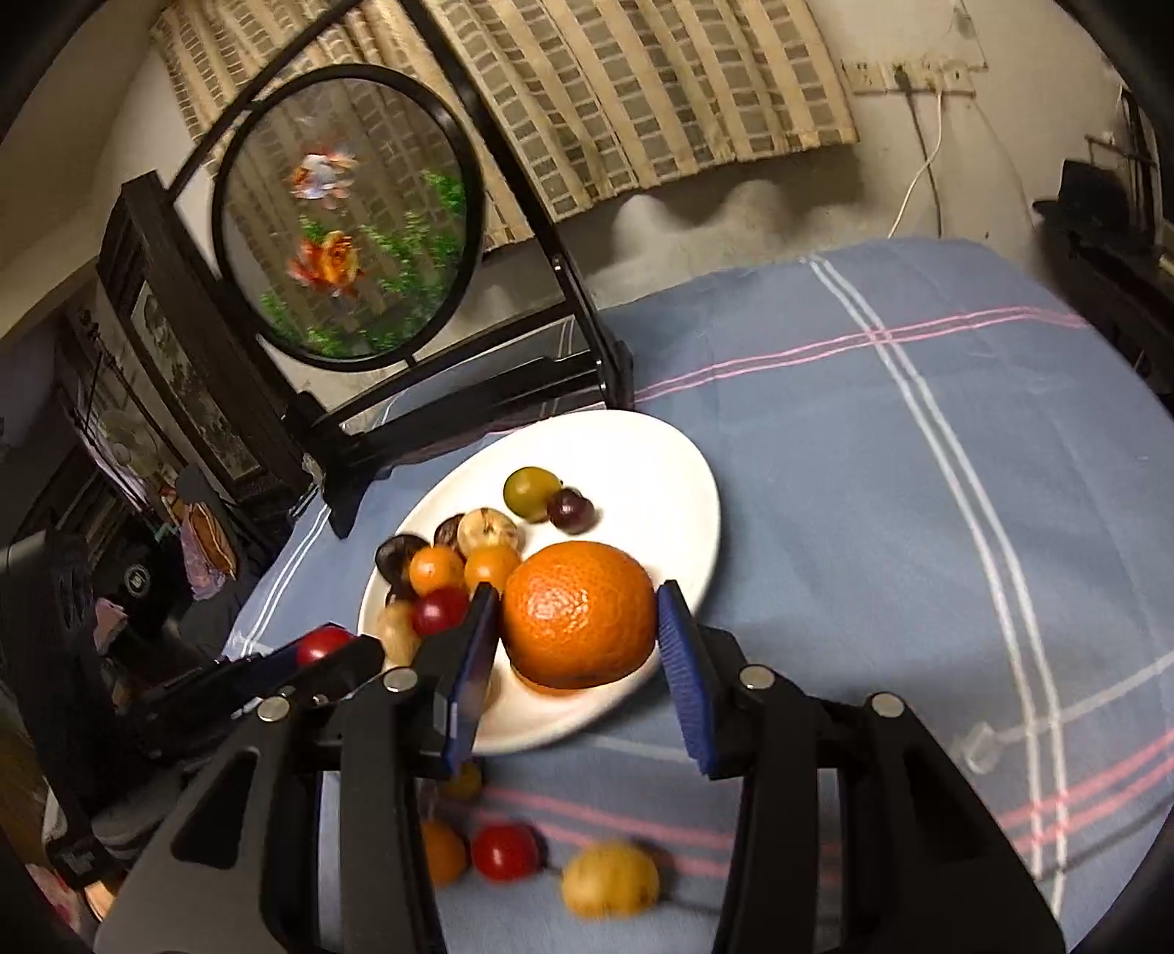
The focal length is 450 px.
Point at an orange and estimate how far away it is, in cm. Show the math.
Position in the image: (580, 604)
Endpoints: (503, 615), (655, 615)
Apparent size = 655 - 503 = 152 px
True size ~ 3.9 cm
Distance = focal length * true size / apparent size = 450 * 3.9 / 152 = 11.5 cm
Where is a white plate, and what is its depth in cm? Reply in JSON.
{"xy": [650, 485], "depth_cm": 28.5}
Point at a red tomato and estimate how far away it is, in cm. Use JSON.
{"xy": [507, 853], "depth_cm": 14.3}
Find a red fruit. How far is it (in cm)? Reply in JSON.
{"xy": [438, 610], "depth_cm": 24.9}
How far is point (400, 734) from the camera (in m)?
0.061
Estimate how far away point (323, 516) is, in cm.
49.2
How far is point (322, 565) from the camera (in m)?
0.426
